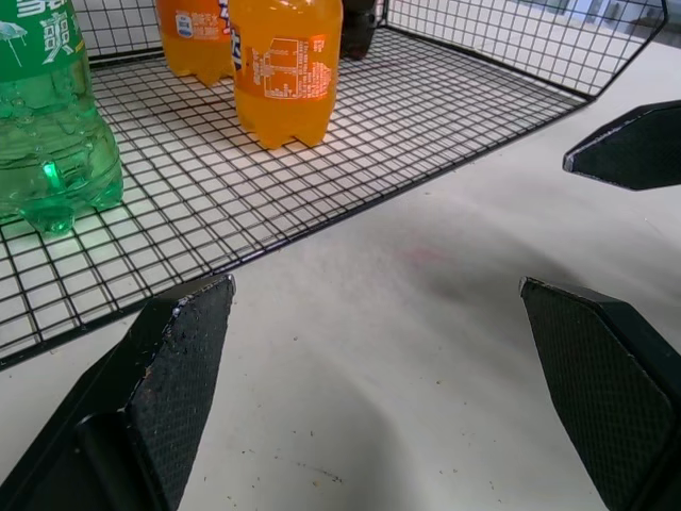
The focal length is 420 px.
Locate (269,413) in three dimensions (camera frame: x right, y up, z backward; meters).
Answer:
(-0.022, -0.050, -0.132)

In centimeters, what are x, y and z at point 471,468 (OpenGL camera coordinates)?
(4.0, -6.4, -12.5)

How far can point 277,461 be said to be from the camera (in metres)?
0.12

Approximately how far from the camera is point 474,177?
0.828 feet

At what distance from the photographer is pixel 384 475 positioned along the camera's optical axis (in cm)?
12.1

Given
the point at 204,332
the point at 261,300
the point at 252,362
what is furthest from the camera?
the point at 261,300

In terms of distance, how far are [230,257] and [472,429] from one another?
0.12 metres

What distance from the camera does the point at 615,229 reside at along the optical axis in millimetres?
223

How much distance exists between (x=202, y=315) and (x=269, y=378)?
65mm

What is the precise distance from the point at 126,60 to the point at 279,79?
19.9 cm

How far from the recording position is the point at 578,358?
0.08 metres

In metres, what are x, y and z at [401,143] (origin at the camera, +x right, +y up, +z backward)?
(0.041, 0.075, -0.278)

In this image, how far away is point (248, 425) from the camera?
0.13 metres

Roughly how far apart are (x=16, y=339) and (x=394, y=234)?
156 millimetres

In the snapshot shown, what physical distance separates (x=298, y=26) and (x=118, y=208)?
0.422 ft

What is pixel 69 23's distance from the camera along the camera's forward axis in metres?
0.16

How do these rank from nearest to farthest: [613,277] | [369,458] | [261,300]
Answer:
[369,458] < [261,300] < [613,277]

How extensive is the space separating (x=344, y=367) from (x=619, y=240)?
168mm

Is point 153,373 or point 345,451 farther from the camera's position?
point 345,451

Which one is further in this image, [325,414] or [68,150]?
[68,150]

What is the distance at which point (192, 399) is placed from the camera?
7.7 centimetres

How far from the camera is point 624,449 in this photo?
6.6 cm

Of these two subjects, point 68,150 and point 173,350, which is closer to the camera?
point 173,350
